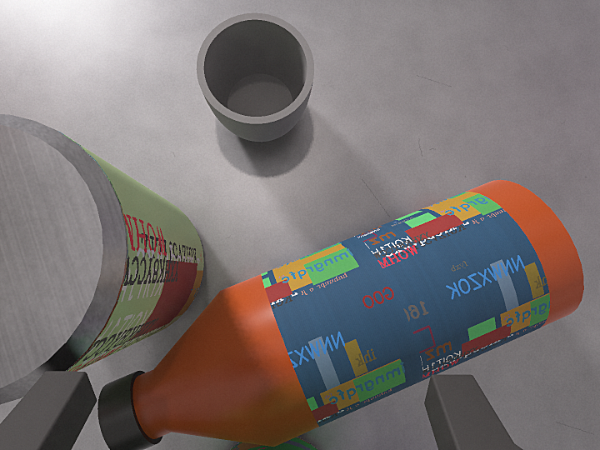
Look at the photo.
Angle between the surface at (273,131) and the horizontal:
87°
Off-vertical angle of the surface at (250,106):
90°
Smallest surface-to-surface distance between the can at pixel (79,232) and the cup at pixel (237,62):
44mm
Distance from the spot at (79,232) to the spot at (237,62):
138mm
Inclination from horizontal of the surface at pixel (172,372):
43°
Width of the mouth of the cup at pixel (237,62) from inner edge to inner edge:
45mm
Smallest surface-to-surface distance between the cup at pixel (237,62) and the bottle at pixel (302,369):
59mm
